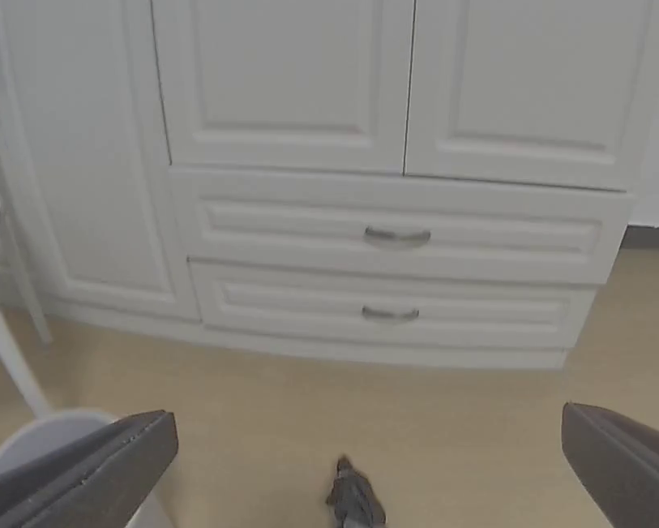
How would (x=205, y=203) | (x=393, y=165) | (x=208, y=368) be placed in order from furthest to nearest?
(x=208, y=368), (x=205, y=203), (x=393, y=165)

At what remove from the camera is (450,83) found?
21.95 inches

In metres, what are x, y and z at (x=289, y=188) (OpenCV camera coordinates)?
(-0.065, -0.122, 0.679)

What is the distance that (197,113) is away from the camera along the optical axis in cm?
63.9

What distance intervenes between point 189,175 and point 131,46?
234 millimetres

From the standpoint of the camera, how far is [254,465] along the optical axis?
0.73 metres

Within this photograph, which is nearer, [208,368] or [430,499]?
[430,499]

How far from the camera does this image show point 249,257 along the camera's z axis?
0.77 meters

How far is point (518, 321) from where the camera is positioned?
78.4 cm

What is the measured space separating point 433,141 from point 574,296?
0.42 meters

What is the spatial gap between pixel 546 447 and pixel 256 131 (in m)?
0.77

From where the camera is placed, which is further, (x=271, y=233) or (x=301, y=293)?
(x=301, y=293)

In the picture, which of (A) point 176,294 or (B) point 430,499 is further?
(A) point 176,294

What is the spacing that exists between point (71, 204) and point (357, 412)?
2.327 ft

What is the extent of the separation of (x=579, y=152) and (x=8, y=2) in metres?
1.02

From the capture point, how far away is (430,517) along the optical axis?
635 millimetres

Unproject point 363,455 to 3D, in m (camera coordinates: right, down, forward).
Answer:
(0.058, 0.349, 0.741)

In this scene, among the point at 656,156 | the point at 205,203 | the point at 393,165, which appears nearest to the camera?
the point at 393,165

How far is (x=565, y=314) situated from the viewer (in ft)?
2.49

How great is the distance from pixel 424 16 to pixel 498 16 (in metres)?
0.11

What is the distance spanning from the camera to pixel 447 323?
807mm

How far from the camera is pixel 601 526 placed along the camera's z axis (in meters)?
0.57

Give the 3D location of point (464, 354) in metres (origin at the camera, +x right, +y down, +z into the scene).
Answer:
(0.283, 0.196, 0.863)
